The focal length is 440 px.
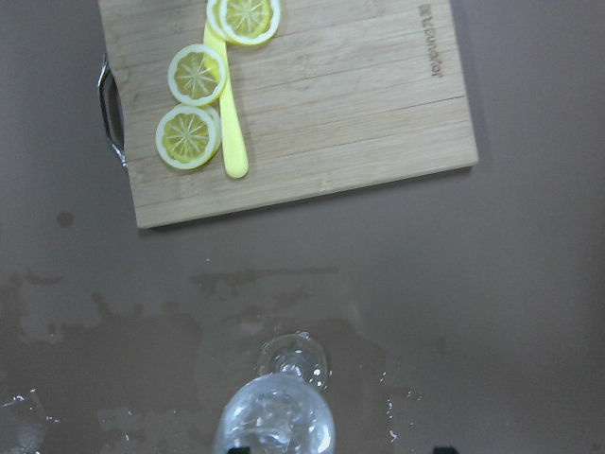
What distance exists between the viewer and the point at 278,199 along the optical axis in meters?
0.416

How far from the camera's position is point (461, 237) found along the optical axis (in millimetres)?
423

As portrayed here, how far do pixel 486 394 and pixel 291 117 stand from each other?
32.5 centimetres

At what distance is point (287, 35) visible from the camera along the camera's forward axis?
1.366ft

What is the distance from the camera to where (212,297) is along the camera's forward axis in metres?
0.435

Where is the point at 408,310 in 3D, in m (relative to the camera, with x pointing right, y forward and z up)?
(0.102, 0.425, -0.083)

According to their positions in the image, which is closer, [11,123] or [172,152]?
[172,152]

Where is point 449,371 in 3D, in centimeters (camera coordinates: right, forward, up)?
(14.1, 42.2, -14.1)

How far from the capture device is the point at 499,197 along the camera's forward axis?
422 mm

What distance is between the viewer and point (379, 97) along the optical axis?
41.2cm

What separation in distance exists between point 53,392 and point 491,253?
1.503 ft

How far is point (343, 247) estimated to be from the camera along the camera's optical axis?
429 millimetres

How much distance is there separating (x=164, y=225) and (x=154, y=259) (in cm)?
3.6

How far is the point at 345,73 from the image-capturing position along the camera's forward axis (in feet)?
1.358

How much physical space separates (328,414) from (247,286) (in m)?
0.177

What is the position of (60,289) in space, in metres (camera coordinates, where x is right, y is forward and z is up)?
(-0.247, 0.443, -0.065)

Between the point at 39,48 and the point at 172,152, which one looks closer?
the point at 172,152

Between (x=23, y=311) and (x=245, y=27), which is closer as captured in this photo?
(x=245, y=27)

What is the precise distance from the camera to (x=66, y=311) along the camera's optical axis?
0.442 meters

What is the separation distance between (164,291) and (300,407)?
0.221 meters

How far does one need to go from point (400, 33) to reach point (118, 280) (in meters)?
0.365
